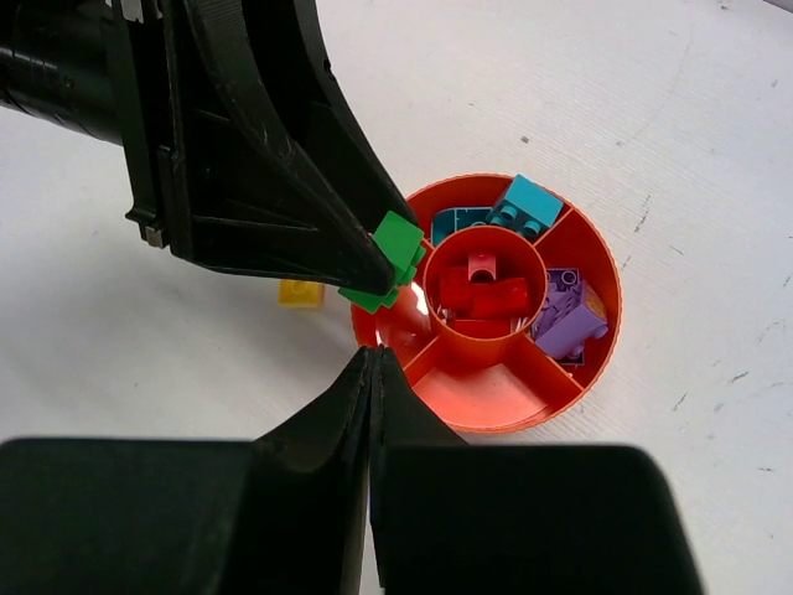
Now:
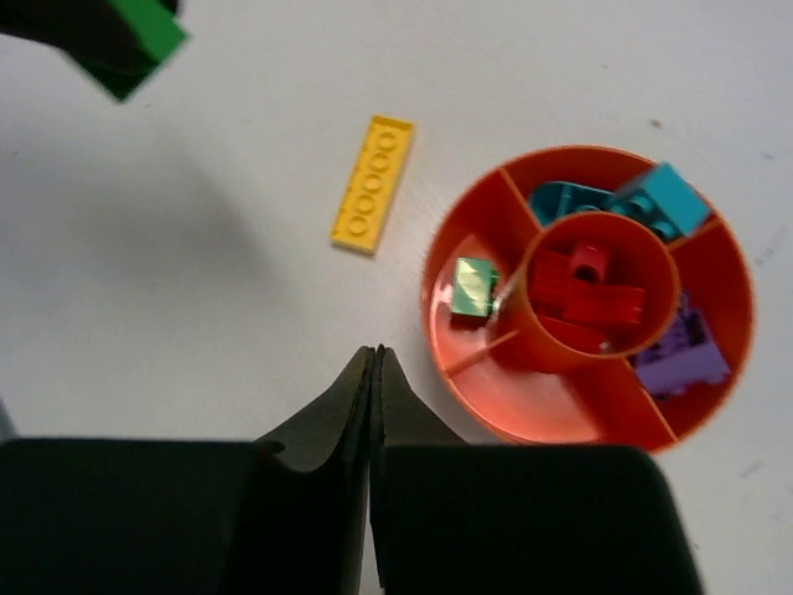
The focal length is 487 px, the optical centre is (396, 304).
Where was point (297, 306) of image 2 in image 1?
[265, 368]
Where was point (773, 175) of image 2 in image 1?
[629, 157]
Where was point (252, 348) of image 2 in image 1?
[233, 416]
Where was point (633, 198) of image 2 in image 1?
[503, 209]
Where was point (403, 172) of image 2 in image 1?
hidden
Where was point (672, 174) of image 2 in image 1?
[527, 182]
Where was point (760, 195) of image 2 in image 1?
[623, 175]
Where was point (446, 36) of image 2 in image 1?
hidden
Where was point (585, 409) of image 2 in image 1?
[527, 389]
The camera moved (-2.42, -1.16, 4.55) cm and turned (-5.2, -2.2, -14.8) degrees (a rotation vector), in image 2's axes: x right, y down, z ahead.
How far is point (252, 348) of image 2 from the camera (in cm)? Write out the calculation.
Same point in image 1: (233, 416)
Lens distortion: small
Corrected for the turn = (233, 416) rotated by (5.2, 2.2, 14.8) degrees = (238, 328)
Disparity in y = 328 - 348 = -20 px
Pixels from centre = 328 - 304 = 24 px
Depth = (focal length * move down - pixels from centre * move ahead) / disparity = (487 * (-1.16) - 24 * 4.55) / (-20) = (-564.92 - 109.2) / (-20) = -674.12 / (-20) = 33.7 cm
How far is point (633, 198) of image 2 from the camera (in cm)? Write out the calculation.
Same point in image 1: (503, 209)
Lens distortion: small
Corrected for the turn = (503, 209) rotated by (5.2, 2.2, 14.8) degrees = (552, 196)
Disparity in x = 552 - 633 = -81 px
Pixels from centre = 552 - 396 = 156 px
Depth = (focal length * move right - pixels from centre * move ahead) / disparity = (487 * (-2.42) - 156 * 4.55) / (-81) = (-1178.54 - 709.8) / (-81) = -1888.34 / (-81) = 23.3 cm
